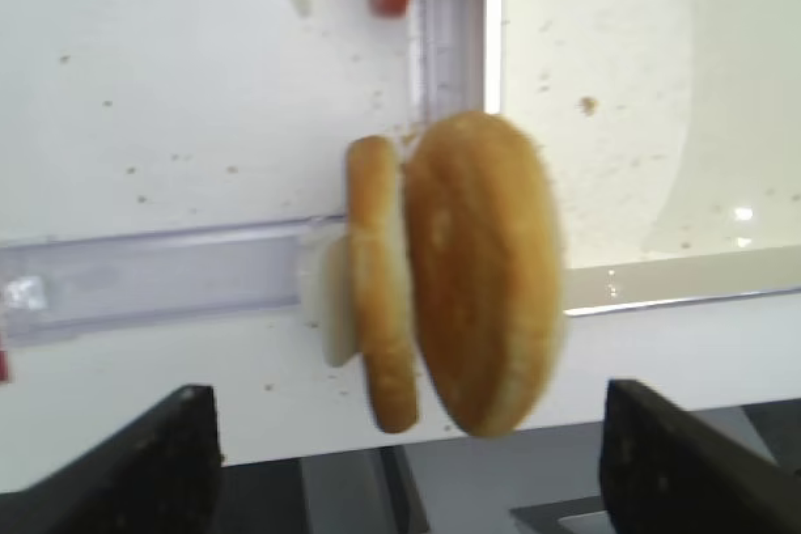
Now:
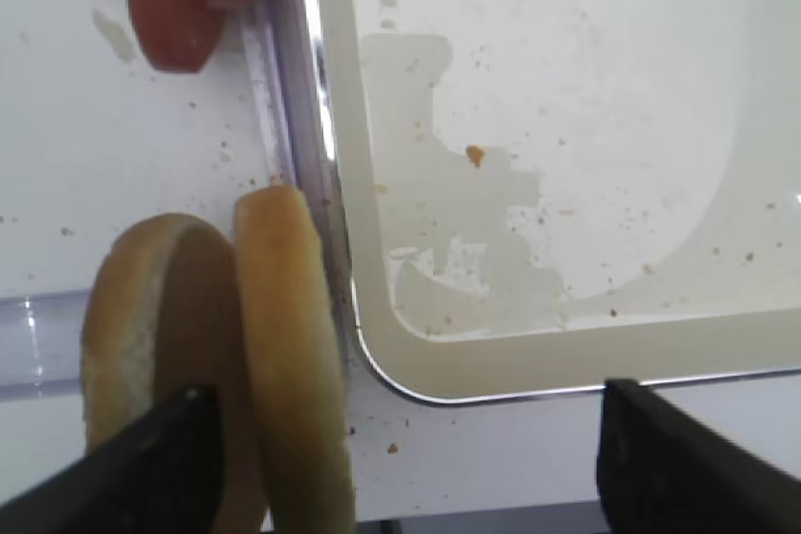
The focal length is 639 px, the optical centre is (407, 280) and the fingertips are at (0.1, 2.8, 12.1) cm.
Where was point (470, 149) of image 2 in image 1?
[585, 100]
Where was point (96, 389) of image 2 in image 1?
[368, 250]
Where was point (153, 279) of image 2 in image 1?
[397, 175]
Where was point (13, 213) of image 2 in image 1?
[187, 151]
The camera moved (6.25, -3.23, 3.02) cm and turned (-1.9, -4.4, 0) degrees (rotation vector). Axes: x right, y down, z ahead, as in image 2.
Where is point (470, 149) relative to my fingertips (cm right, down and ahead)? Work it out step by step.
Same point in image 1: (585, 100)
Lens distortion: small
Corrected for the turn = (585, 100) rotated by (1.9, 4.4, 0) degrees = (641, 72)
Disparity in x = 641 - 470 = 171 px
Pixels from centre = 641 - 407 = 234 px
Depth = (focal length · move right - pixels from centre · move ahead) / disparity = (639 · 6.25 - 234 · 3.02) / 171 = (3993.75 - 706.68) / 171 = 3287.07 / 171 = 19.2 cm
Right of the camera = (x - centre x) · depth / focal length = (470 - 407) · 19.2 / 639 = 1.9 cm
Down from the camera = (y - centre y) · depth / focal length = (149 - 280) · 19.2 / 639 = -3.9 cm
Offset = (right, down, depth) - fingertips = (1.9, -3.9, 19.2) - (0.1, 2.8, 12.1) = (1.8, -6.7, 7.1) cm
Is that point where the fingertips would close? no
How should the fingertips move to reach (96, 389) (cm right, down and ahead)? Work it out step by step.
Same point in image 1: (368, 250)
Lens distortion: small
Corrected for the turn = (368, 250) rotated by (1.9, 4.4, 0) degrees = (417, 229)
Disparity in x = 417 - 96 = 321 px
Pixels from centre = 417 - 407 = 10 px
Depth = (focal length · move right - pixels from centre · move ahead) / disparity = (639 · 6.25 - 10 · 3.02) / 321 = (3993.75 - 30.2) / 321 = 3963.55 / 321 = 12.3 cm
Right of the camera = (x - centre x) · depth / focal length = (96 - 407) · 12.3 / 639 = -6.0 cm
Down from the camera = (y - centre y) · depth / focal length = (389 - 280) · 12.3 / 639 = 2.1 cm
Offset = (right, down, depth) - fingertips = (-6.0, 2.1, 12.3) - (0.1, 2.8, 12.1) = (-6.1, -0.7, 0.2) cm
Is that point where the fingertips would close? no
